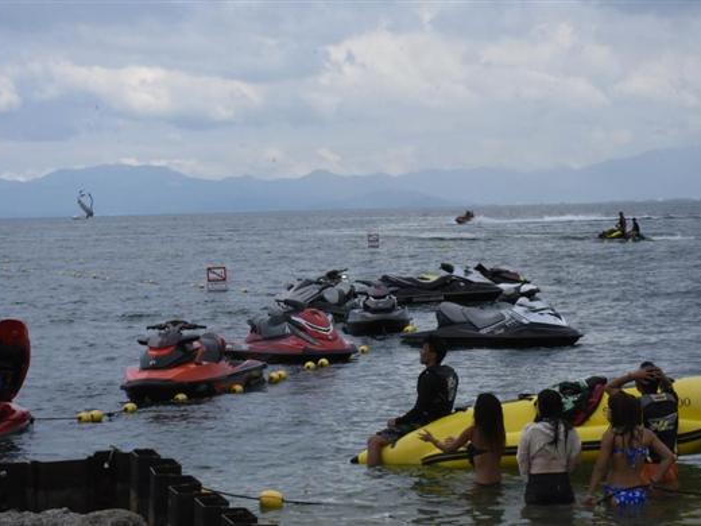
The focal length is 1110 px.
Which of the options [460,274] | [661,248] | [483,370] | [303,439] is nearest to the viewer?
[303,439]

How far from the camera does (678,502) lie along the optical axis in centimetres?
1145

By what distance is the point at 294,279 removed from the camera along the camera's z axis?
176 feet

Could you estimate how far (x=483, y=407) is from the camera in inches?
452

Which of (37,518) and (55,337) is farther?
(55,337)

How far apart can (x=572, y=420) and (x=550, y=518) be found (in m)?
2.18

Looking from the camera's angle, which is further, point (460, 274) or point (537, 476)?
point (460, 274)

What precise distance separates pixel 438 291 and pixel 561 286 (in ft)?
29.8

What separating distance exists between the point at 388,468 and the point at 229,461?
232cm

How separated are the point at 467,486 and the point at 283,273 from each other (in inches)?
1868

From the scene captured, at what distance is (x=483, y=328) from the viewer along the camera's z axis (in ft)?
80.6

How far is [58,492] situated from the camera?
1118 centimetres

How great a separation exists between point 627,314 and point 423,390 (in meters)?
20.4

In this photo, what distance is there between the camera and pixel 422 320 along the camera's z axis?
3203cm

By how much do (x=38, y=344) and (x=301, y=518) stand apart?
751 inches

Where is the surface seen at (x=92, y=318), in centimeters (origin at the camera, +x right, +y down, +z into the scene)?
(-835, 181, 3597)

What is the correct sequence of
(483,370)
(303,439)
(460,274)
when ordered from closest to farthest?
(303,439)
(483,370)
(460,274)

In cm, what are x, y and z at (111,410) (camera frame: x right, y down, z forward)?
(-399, 246, 1856)

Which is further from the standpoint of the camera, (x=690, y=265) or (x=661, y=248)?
(x=661, y=248)

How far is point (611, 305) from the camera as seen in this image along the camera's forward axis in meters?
35.0

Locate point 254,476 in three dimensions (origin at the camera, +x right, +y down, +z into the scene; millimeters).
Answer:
(-1173, 2602, 13508)

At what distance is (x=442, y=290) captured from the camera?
121ft

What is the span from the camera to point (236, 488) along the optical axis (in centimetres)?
1294
